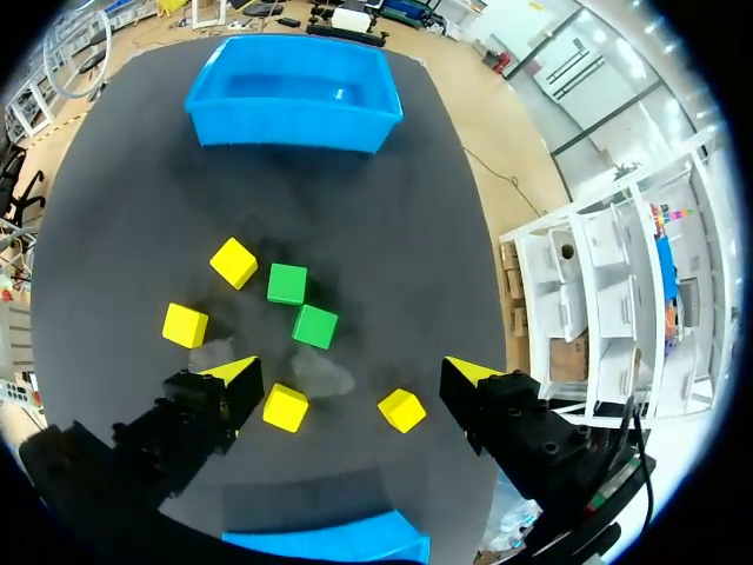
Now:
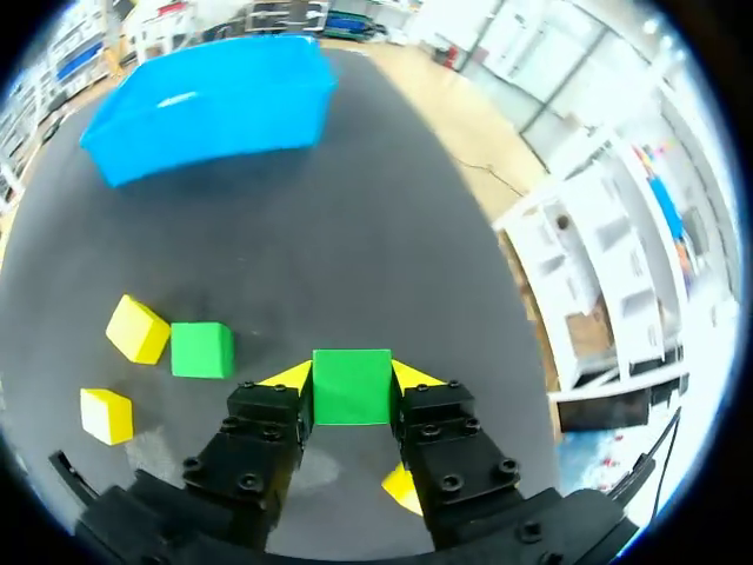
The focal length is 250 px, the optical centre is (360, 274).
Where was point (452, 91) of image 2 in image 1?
[495, 98]
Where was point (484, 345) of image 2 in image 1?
[464, 324]
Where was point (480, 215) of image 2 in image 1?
[484, 233]
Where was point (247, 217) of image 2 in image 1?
[324, 200]
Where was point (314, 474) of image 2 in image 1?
[336, 386]
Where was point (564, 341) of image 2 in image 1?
[543, 361]
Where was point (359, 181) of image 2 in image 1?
[404, 190]
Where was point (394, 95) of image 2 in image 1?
[442, 117]
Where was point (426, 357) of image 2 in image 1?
[424, 320]
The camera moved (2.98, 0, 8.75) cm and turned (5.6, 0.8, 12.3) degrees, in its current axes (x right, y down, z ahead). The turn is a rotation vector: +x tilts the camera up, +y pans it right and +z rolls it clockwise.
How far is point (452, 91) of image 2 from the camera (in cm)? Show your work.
In image 1: (495, 98)
Lens distortion: too large to triangulate
Depth by eye ≈ 206.7 cm
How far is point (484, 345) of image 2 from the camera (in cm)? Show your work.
In image 1: (464, 324)
Lens distortion: too large to triangulate
Depth by eye ≈ 18.0 cm
